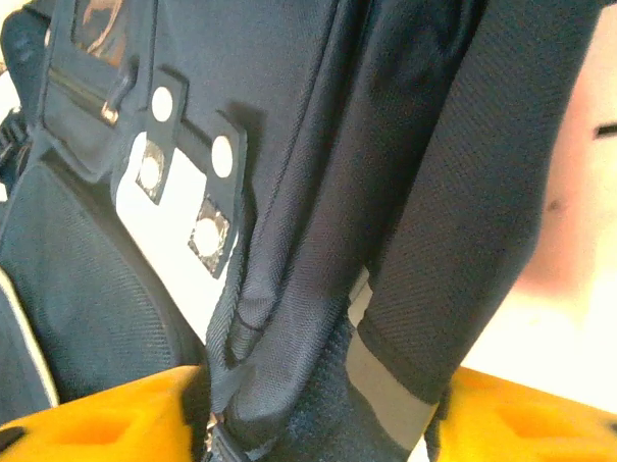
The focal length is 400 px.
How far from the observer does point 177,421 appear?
3.07 inches

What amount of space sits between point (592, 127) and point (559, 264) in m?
0.05

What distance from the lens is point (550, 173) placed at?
0.453 ft

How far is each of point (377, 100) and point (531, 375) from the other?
0.11 metres

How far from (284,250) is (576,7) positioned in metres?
0.08

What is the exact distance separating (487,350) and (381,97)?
10.3cm

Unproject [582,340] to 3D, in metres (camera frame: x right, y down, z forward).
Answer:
(0.090, 0.036, 0.131)

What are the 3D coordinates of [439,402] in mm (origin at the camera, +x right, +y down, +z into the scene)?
(26, 34, 80)

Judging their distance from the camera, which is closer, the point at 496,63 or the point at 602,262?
the point at 496,63

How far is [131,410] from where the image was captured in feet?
0.23

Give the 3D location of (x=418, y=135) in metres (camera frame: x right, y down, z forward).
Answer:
(0.028, -0.024, 0.103)

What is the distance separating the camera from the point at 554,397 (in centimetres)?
7.1

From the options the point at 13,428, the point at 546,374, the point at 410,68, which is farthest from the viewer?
the point at 546,374

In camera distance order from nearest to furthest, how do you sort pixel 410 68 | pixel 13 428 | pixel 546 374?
pixel 13 428 < pixel 410 68 < pixel 546 374

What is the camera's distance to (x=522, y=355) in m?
0.14

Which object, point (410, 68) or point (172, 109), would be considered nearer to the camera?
point (410, 68)

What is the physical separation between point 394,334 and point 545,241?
8.7cm

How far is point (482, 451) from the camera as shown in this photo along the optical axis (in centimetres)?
6.4

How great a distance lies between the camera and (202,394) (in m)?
0.09

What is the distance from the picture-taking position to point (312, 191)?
0.371ft

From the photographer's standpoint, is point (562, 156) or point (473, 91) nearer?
point (473, 91)

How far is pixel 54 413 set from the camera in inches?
2.67

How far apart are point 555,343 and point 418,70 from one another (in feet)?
0.34
